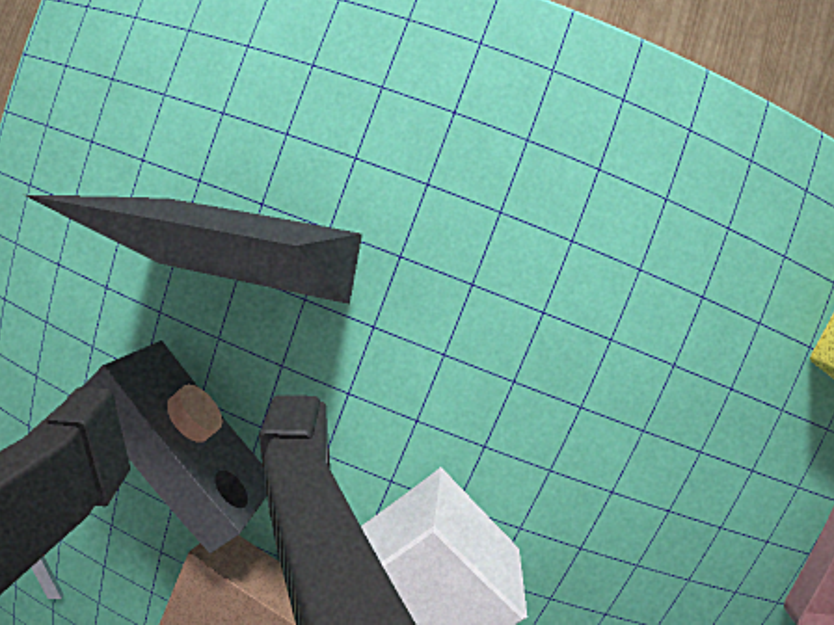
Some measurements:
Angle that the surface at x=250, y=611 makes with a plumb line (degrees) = 81 degrees
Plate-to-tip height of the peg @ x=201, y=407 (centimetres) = 0.9 centimeters
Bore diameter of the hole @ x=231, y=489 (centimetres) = 1.9 centimeters
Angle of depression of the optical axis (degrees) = 80 degrees
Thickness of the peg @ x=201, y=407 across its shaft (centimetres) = 2.5 centimeters
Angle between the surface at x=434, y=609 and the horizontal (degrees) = 0 degrees
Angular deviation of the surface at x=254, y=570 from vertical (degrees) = 0 degrees
